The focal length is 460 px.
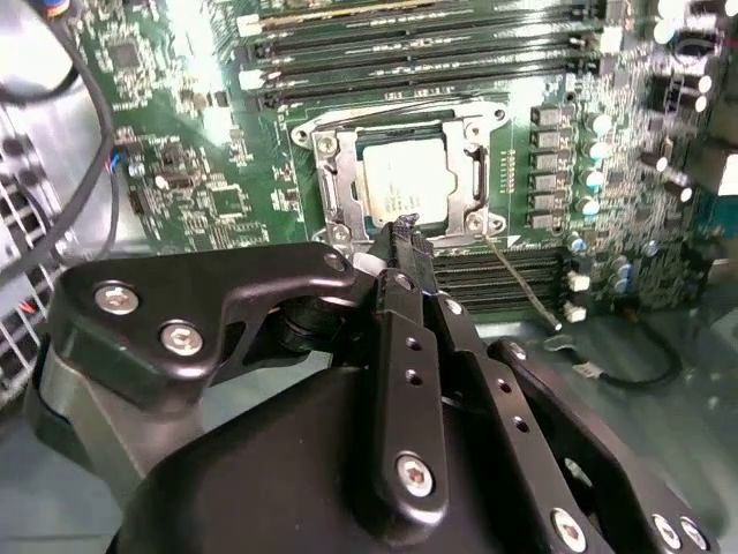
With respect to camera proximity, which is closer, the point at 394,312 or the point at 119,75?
the point at 394,312

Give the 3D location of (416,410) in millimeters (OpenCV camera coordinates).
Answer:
(8, 23, 77)

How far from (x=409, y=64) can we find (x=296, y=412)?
174 mm

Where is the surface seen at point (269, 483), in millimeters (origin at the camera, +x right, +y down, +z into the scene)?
(-13, 28, 61)

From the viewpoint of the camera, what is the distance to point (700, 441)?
0.189m

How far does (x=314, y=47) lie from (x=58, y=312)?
0.169m

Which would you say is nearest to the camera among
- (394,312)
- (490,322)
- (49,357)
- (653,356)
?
(49,357)

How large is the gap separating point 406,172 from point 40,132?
7.61 inches

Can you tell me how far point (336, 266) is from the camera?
0.116 metres

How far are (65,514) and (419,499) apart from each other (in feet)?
1.190

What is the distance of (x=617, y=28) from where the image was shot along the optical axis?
180 millimetres

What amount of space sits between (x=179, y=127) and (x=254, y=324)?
0.530 feet

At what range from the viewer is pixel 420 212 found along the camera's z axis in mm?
229

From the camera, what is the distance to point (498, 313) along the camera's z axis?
0.868ft

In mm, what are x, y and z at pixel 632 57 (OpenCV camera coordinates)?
(117, -95, 199)

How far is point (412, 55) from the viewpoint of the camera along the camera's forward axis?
20.0cm

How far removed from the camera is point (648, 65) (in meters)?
0.200

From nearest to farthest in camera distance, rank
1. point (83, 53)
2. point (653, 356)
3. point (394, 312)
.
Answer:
point (394, 312)
point (83, 53)
point (653, 356)

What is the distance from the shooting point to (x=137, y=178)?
23.4 centimetres

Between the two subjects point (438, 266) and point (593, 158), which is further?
point (438, 266)

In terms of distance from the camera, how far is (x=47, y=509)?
31.6 centimetres

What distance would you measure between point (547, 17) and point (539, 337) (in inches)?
6.42

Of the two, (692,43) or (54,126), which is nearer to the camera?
(692,43)
